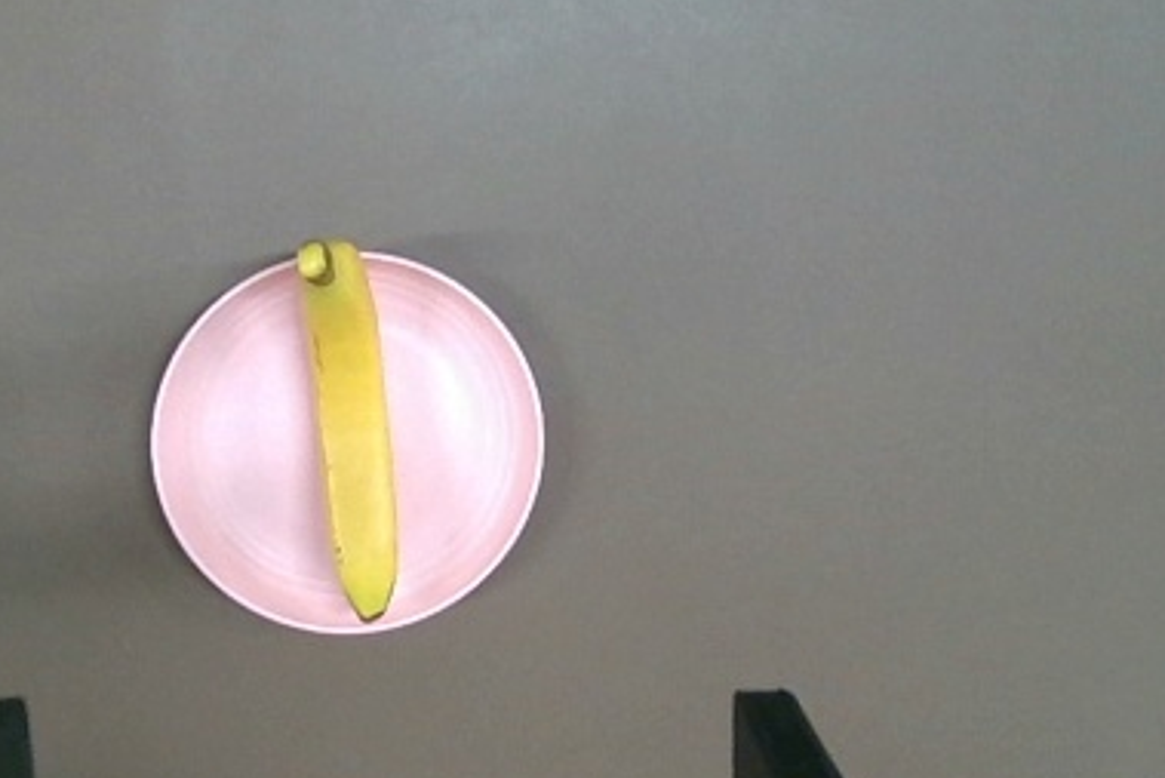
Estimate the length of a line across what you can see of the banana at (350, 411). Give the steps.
Actual span ≈ 19.5 cm
Endpoints: (332, 241), (374, 620)
Span in pixels = sqrt((374 - 332)^2 + (620 - 241)^2) = 381 px
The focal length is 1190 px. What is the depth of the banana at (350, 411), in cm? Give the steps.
Depth = focal length * actual span / span in pixels = 1190 * 19.5 / 381 = 60.9 cm
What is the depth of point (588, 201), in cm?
62.5
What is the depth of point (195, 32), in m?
0.60
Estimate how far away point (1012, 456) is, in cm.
65.9
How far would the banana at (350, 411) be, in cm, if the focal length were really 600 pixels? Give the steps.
Depth = focal length * actual span / span in pixels = 600 * 19.5 / 381 = 30.7 cm
